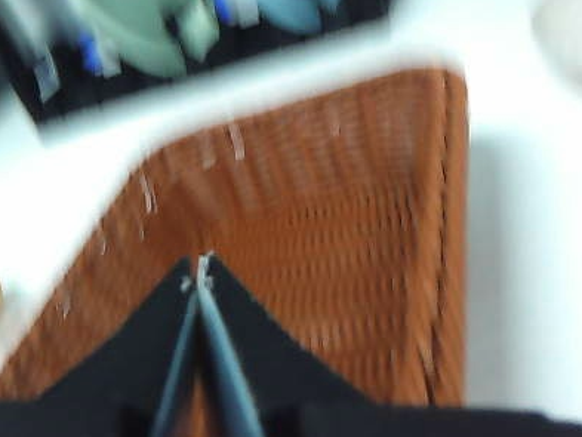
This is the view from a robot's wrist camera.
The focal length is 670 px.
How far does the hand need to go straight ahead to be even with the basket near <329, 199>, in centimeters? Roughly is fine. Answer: Roughly 25cm.
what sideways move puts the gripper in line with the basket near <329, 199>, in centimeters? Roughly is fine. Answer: 8cm right.
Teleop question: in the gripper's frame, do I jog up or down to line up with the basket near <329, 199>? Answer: Down.
